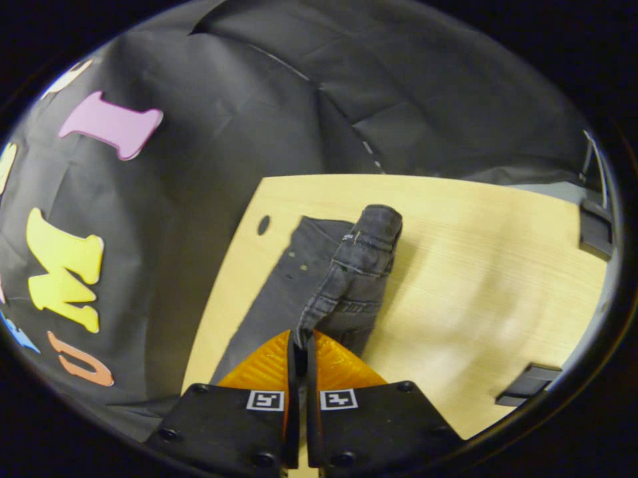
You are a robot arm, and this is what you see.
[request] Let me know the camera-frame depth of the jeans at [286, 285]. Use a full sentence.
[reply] Relative to the camera, the jeans at [286, 285] sit at a depth of 35.6 centimeters.
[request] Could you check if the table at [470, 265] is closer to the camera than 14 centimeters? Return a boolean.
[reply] False
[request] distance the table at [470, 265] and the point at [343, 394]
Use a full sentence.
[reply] The distance separating the table at [470, 265] and the point at [343, 394] is roughly 19.4 centimeters.
